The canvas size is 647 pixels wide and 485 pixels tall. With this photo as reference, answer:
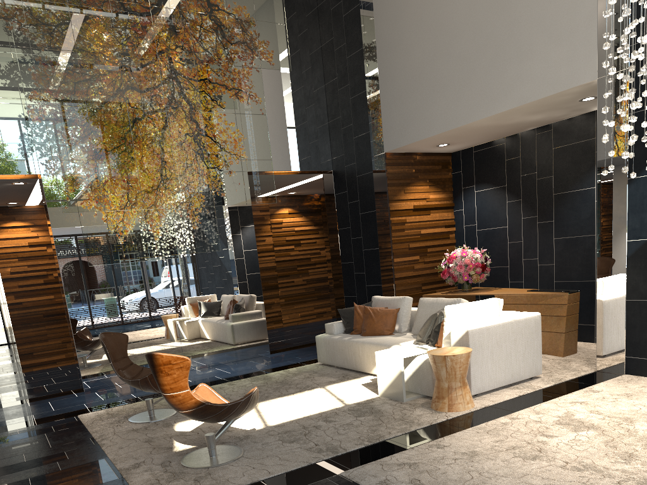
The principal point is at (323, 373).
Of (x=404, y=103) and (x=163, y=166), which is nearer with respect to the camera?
(x=163, y=166)

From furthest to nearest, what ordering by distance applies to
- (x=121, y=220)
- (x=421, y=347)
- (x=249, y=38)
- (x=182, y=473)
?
(x=249, y=38) > (x=121, y=220) > (x=421, y=347) > (x=182, y=473)

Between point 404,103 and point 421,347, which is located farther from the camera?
point 404,103

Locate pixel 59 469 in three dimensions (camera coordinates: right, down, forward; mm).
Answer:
(-2132, 776, 4394)

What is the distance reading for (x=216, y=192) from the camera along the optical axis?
702 centimetres

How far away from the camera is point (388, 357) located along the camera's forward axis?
530 cm

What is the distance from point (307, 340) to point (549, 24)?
19.3ft

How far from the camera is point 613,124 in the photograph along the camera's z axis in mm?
3525

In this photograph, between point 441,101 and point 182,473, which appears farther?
point 441,101

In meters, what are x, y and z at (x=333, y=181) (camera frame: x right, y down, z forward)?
(0.17, -3.16, 8.96)

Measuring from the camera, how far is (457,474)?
11.4ft

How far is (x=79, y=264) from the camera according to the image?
7.13 m

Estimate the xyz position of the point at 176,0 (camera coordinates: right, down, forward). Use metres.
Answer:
(-1.75, -4.43, 6.48)

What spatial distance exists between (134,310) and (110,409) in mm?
1903

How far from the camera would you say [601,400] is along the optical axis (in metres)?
4.68

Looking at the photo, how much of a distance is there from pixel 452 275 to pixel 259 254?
16.7ft

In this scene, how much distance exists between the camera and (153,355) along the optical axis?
3.78 m

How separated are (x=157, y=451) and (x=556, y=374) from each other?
4.03 metres

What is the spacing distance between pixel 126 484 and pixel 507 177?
6.51 m

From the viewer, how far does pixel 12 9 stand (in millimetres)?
5649

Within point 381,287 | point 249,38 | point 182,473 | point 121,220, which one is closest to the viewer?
point 182,473

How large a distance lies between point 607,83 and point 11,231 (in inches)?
350

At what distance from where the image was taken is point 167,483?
3.84m
